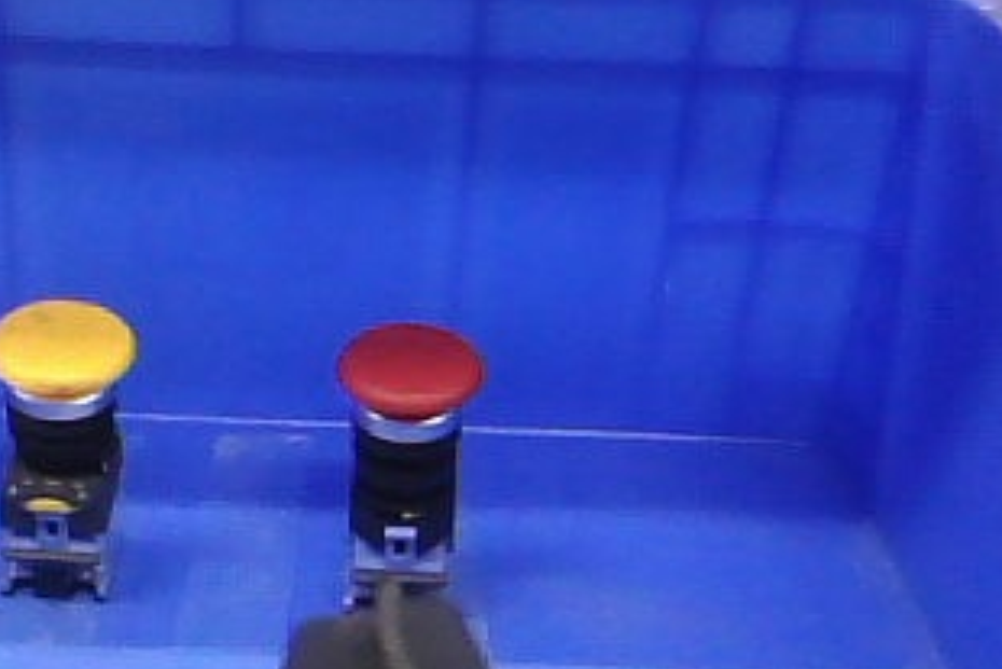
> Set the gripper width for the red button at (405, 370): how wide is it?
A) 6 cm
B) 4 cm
B
